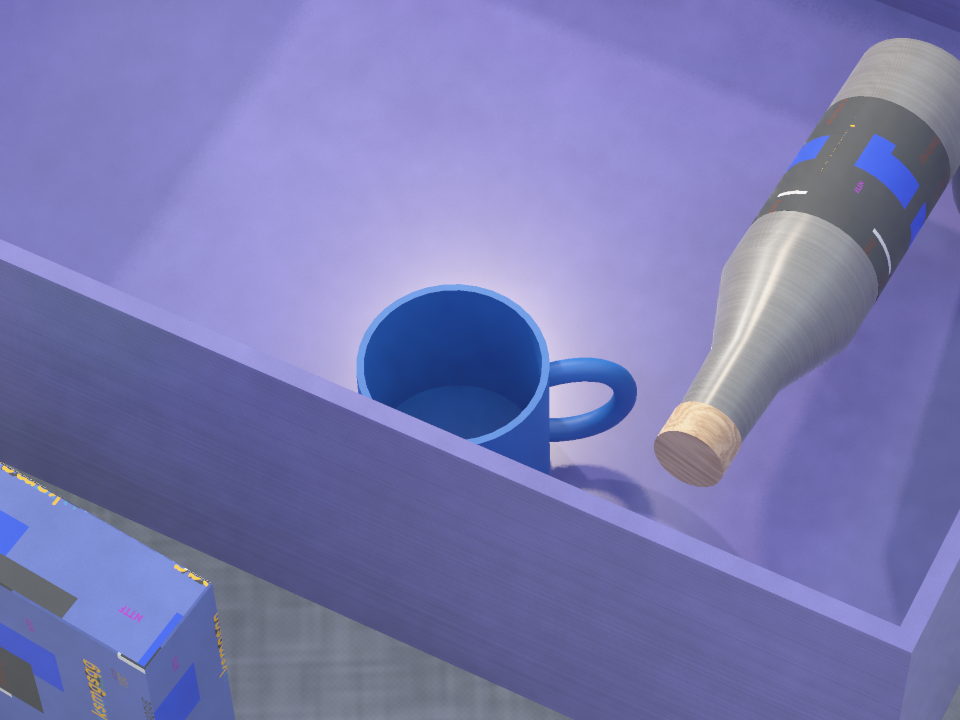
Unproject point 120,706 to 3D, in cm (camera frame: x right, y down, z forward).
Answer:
(-13.1, 12.7, 128.8)

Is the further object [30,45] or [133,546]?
[30,45]

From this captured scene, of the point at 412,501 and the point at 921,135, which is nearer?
the point at 412,501

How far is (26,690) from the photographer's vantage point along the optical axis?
133.5 cm

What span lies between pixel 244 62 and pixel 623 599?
1.305 ft

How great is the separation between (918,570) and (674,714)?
14.2cm

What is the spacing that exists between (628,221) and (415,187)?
97 millimetres

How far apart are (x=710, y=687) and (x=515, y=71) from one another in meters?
0.370

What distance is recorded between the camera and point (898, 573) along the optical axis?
1.462 m

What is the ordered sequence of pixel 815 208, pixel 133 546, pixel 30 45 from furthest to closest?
pixel 30 45, pixel 815 208, pixel 133 546

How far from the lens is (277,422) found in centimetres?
135.0

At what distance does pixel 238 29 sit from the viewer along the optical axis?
1623 mm

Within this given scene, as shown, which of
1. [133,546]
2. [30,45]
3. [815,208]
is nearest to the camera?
[133,546]

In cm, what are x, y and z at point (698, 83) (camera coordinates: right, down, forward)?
(9.9, -12.6, 160.1)

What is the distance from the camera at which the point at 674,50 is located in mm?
1612

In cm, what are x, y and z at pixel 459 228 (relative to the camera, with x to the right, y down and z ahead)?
(-0.9, -5.8, 156.0)

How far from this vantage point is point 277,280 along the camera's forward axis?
1.547 meters

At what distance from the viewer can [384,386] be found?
1482 mm

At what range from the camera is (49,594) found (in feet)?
4.139

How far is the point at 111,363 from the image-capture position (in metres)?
1.378

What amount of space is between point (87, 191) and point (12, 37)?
0.315ft

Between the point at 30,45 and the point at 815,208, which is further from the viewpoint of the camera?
the point at 30,45

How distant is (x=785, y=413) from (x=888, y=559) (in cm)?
8.2
